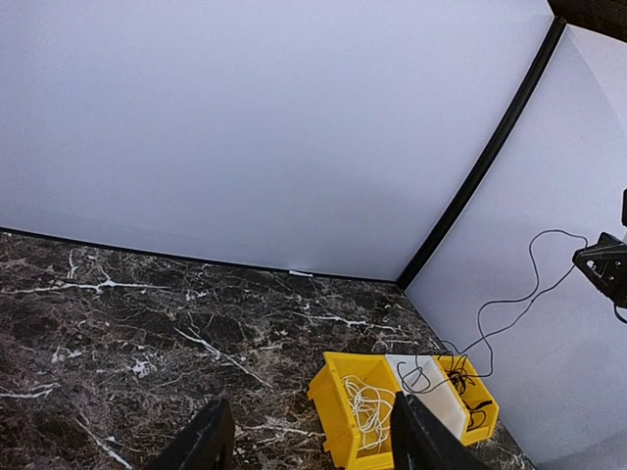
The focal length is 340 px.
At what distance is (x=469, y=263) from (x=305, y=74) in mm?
652

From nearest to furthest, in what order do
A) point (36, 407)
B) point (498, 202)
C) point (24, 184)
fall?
point (36, 407), point (24, 184), point (498, 202)

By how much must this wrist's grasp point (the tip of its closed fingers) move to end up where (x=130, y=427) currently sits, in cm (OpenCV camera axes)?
(-20.5, 16.7, 21.8)

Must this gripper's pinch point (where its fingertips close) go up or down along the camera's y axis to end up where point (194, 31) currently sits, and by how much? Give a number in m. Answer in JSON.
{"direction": "up", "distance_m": 0.358}

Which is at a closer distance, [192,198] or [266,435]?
[266,435]

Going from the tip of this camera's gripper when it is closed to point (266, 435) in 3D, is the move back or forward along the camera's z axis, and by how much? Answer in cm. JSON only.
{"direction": "forward", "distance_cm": 29.7}

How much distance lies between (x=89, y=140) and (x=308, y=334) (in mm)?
506

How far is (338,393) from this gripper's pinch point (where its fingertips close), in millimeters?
355

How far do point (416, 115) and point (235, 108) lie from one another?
0.389 metres

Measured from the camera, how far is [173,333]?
46.1cm

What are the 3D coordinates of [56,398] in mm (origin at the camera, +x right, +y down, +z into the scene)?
(-289, 187, 284)

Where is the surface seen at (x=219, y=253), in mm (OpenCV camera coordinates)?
(-176, 34, 679)

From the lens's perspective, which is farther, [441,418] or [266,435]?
[441,418]

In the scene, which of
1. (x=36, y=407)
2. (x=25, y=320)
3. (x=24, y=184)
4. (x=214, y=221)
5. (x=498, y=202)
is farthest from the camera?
(x=498, y=202)

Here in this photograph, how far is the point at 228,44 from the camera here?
1.481 feet

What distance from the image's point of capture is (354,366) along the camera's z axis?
493mm

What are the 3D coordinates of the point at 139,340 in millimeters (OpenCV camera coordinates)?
(-234, 146, 420)

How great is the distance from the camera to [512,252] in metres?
0.742

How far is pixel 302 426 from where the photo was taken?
425mm

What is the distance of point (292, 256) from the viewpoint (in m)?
0.766

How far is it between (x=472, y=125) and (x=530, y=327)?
522 millimetres

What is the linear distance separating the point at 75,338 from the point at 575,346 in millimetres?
941

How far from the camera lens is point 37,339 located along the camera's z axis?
0.326 m

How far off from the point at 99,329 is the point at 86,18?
44.4cm

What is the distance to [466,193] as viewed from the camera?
2.829 feet

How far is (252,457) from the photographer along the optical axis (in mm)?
351

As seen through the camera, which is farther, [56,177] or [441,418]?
[441,418]
